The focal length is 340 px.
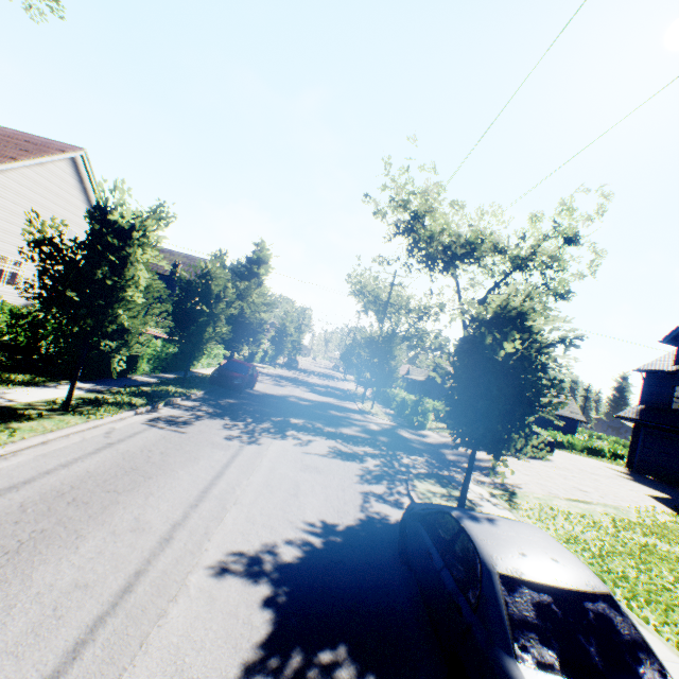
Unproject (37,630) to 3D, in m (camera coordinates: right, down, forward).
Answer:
(-2.98, 2.87, 3.35)

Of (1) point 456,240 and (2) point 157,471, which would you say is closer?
(2) point 157,471

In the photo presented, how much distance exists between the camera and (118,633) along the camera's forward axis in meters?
3.53

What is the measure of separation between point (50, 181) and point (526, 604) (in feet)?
99.3

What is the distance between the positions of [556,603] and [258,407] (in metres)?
14.7

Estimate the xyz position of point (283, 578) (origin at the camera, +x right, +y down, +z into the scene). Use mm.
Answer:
(-821, 3526, 5004)

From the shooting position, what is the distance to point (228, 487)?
745 cm

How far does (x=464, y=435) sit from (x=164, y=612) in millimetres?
7460

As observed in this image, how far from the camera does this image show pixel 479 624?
346cm

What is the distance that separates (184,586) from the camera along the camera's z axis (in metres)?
4.38

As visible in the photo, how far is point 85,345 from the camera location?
9.38m

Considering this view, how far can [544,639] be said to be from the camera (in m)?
3.15

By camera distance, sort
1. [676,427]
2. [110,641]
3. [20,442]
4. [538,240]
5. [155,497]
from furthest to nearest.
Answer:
[538,240] → [676,427] → [20,442] → [155,497] → [110,641]

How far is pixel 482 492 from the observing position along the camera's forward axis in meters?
11.7

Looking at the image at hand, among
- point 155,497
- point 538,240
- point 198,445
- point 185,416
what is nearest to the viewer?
point 155,497

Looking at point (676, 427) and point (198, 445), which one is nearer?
point (198, 445)

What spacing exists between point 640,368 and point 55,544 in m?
31.7

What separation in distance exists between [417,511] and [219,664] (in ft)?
11.2

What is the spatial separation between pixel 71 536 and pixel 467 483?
840 cm

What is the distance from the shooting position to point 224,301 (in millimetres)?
17594

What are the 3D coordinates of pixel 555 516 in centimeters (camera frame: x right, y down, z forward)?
(702, 574, 1103)

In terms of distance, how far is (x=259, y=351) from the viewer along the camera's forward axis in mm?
41812

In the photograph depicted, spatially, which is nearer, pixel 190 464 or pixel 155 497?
pixel 155 497
